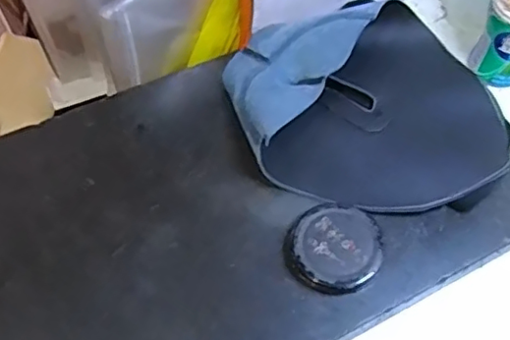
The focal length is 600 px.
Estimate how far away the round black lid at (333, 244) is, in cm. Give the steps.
Edge pixels: (283, 250), (383, 251)
Real span ≈ 6.9 cm
Span in pixels = √((383 − 283)² + (251 − 250)²) = 100 px
Distance from the camera = focal length × real span ÷ span in pixels = 600 × 6.9 ÷ 100 = 41.4 cm
